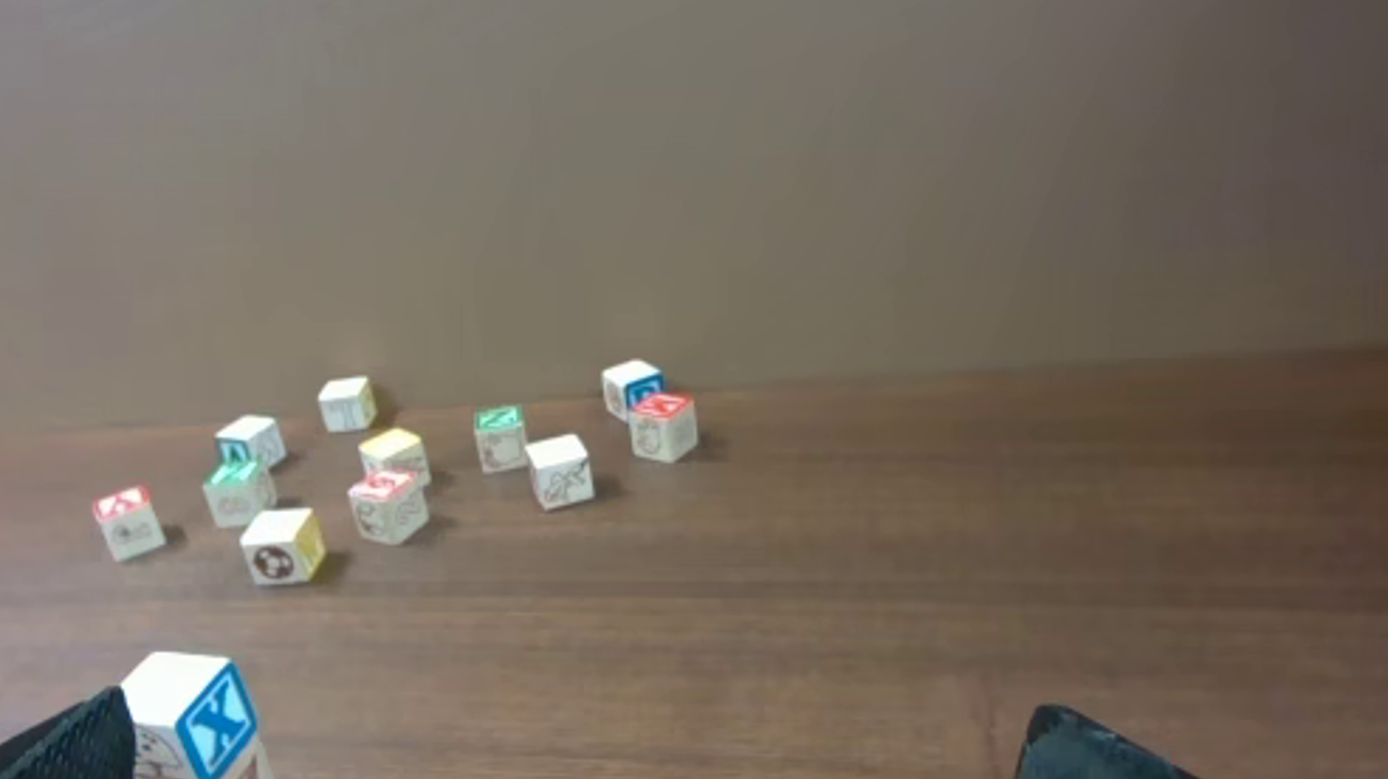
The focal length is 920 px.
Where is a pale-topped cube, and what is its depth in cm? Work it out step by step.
Position in the image: (286, 551)
Edges: (244, 550), (323, 543)
Size in pixels = √((323 - 244)² + (550 - 543)²) = 79 px
Physical size ≈ 4.0 cm
Distance = focal length · physical size / size in pixels = 920 · 4.0 / 79 = 46.6 cm
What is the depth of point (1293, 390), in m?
0.518
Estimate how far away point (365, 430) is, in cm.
65.9
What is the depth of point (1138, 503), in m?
0.442
